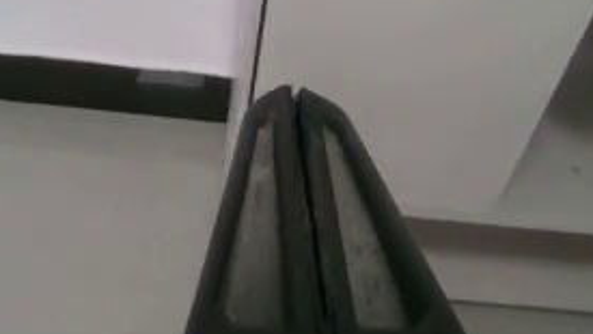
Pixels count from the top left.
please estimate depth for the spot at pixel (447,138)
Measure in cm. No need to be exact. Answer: About 66 cm.
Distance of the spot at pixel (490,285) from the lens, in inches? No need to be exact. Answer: About 33 in.
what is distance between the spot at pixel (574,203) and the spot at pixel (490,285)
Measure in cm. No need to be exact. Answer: About 14 cm.
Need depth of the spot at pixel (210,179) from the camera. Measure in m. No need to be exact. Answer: About 0.89 m.
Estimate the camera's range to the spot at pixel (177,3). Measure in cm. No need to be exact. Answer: About 86 cm.
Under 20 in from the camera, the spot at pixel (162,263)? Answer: No.
